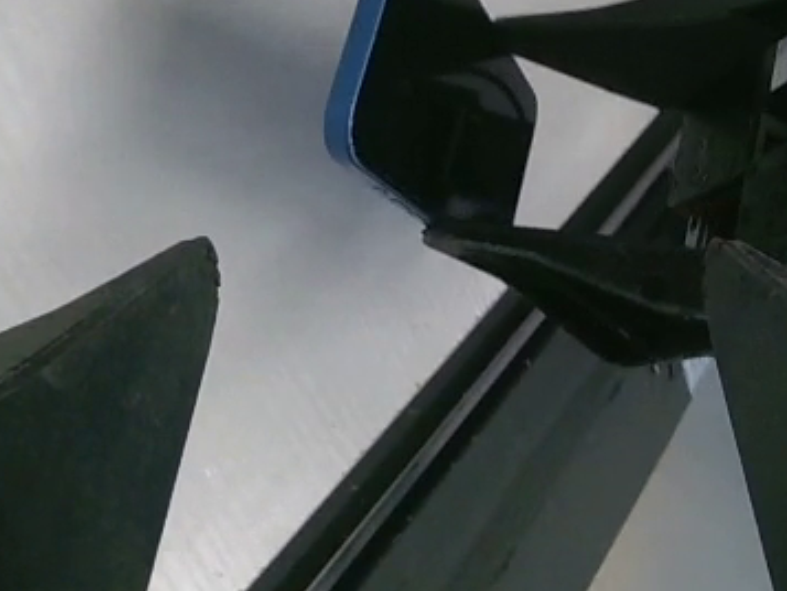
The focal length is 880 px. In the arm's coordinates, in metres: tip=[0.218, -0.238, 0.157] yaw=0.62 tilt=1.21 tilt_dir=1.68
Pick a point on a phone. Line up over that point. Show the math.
Phone: pixel (419, 91)
Spot straight below the gripper: (25, 252)
Gap right in the picture ≈ 0.069 m
Gap up in the picture ≈ 0.044 m
Picture right, in the arm's axes = (cos(yaw), sin(yaw)) = (cos(0.62), sin(0.62)) = (0.814, 0.581)
Picture up, in the arm's axes = (-sin(yaw), cos(yaw)) = (-0.581, 0.814)
Move = gap right × picture right + gap up × picture up = 0.069 × (0.814, 0.581) + 0.044 × (-0.581, 0.814) = (0.031, 0.076) m
Goal = tip + move = (0.218, -0.238) + (0.031, 0.076) = (0.249, -0.162) m
Distance to move = √(0.031² + 0.076²) = 0.082 m
Lined up before moving (within 0.02 m)? 0.082 ≥ 0.02, so no
